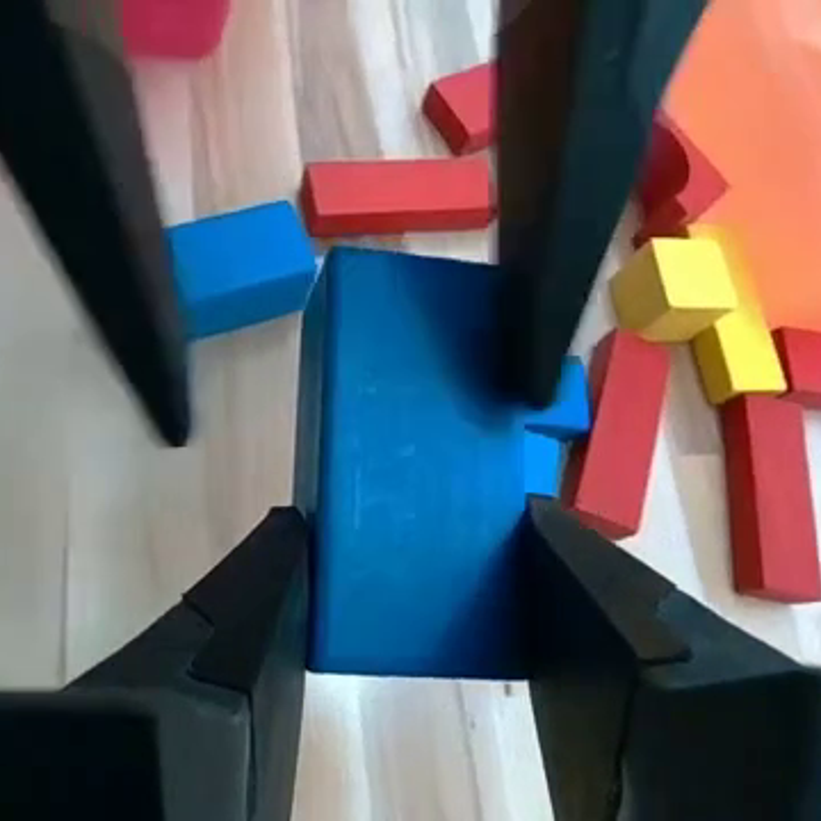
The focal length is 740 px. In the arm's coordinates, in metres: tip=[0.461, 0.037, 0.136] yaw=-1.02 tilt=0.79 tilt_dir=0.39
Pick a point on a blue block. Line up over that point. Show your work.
Blue block: at (409, 489)
Going straight down, the gripper lands at: (387, 540)
Offset right in the image: about 0.000 m
Offset up in the image: about 0.004 m
Image right, in the arm's axes = (cos(yaw), sin(yaw)) = (cos(-1.02), sin(-1.02)) = (0.523, -0.852)
Image up, in the arm's axes = (-sin(yaw), cos(yaw)) = (0.852, 0.523)
Move = offset right * image right + offset up * image up = 0.000 * (0.523, -0.852) + 0.004 * (0.852, 0.523) = (0.003, 0.002) m
New position = tip + move = (0.461, 0.037) + (0.003, 0.002) = (0.464, 0.039) m
Distance to move = sqrt(0.003^2 + 0.002^2) = 0.004 m
Lined up before the move (within 0.02 m)? 0.004 < 0.02, so yes
